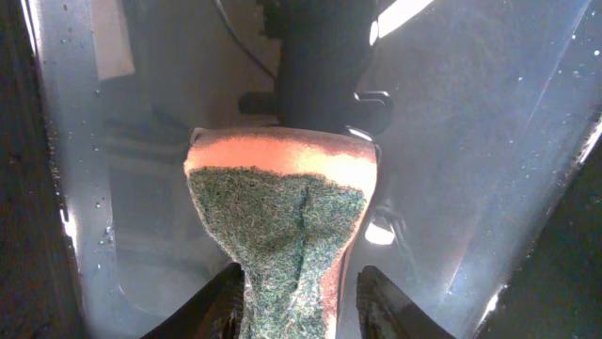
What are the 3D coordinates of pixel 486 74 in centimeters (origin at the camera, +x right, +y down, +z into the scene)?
(5.3, -2.7, 8.6)

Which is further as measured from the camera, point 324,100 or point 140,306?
point 140,306

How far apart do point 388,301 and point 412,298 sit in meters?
0.064

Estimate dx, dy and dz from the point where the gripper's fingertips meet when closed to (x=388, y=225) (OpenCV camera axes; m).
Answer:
(0.031, -0.014, 0.014)

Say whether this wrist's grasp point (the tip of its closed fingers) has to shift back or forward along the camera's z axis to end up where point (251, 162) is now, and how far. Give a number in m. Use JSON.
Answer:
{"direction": "back", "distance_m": 0.018}

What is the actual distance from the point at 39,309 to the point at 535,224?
0.604 feet

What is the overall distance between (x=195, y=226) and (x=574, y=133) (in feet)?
0.421

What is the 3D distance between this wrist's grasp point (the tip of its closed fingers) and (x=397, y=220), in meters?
0.040

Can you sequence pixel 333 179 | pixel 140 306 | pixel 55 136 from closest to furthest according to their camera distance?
pixel 333 179
pixel 55 136
pixel 140 306

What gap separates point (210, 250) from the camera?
0.118m

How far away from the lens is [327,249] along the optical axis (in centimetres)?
8.5

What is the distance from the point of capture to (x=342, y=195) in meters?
0.080

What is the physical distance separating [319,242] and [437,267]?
59 millimetres

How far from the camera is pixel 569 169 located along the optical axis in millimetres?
96

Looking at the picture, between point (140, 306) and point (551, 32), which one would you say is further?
point (140, 306)

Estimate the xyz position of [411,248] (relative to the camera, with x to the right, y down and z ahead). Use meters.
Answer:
(0.040, 0.029, 0.113)

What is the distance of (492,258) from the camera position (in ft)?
0.369

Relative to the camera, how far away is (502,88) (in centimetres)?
8.8

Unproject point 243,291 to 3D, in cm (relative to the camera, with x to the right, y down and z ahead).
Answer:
(-1.8, 3.7, 9.2)

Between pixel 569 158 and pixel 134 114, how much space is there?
13.8 cm

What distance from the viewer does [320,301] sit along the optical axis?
93 millimetres

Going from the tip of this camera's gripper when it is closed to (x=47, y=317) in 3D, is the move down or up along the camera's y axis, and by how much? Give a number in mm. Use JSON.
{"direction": "down", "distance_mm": 24}

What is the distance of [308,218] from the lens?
80 millimetres

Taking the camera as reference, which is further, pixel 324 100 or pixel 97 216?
pixel 97 216

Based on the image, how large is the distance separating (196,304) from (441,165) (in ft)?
0.268

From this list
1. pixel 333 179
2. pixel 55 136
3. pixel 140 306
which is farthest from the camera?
pixel 140 306

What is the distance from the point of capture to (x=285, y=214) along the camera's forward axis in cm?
7.9
